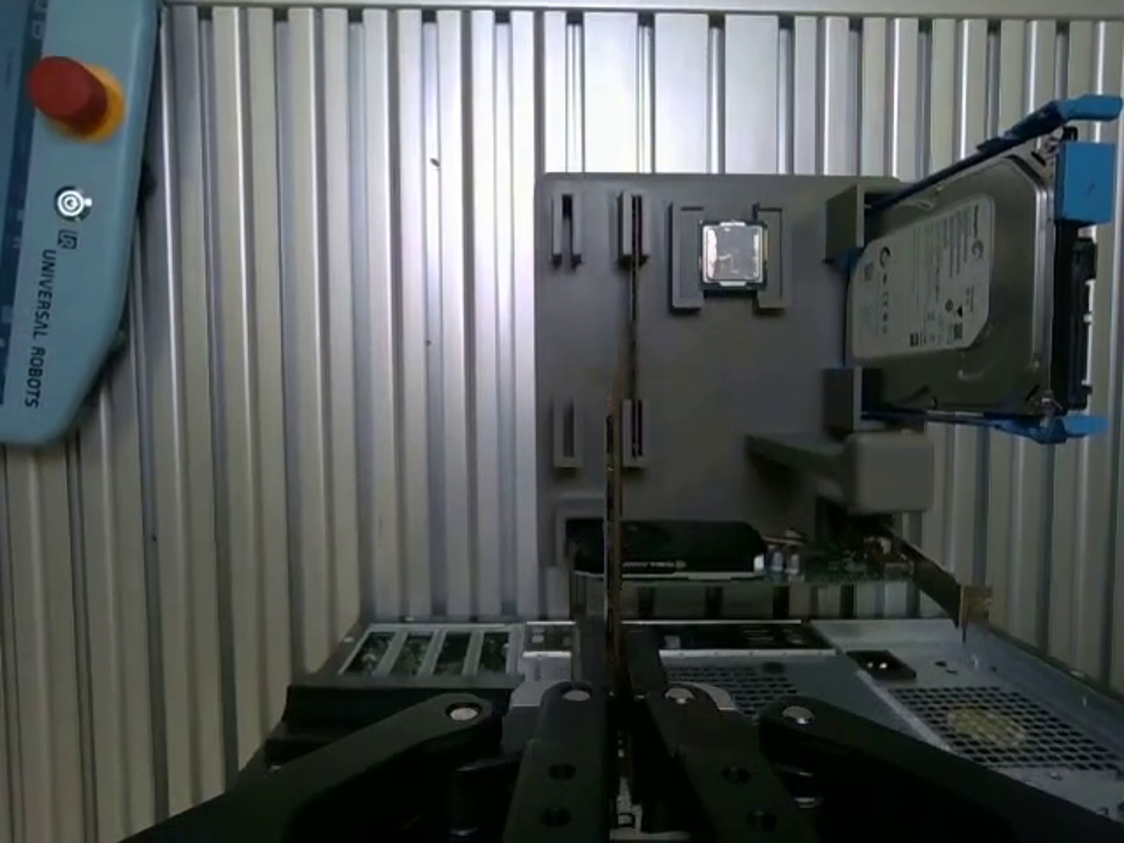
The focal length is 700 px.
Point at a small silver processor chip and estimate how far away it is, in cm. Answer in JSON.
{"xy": [736, 255], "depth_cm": 36.7}
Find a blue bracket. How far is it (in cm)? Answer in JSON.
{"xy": [1086, 183], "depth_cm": 23.0}
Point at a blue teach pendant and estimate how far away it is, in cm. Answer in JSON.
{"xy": [71, 213], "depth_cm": 33.9}
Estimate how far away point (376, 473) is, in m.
0.385
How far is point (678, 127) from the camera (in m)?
0.382
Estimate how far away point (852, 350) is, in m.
0.371
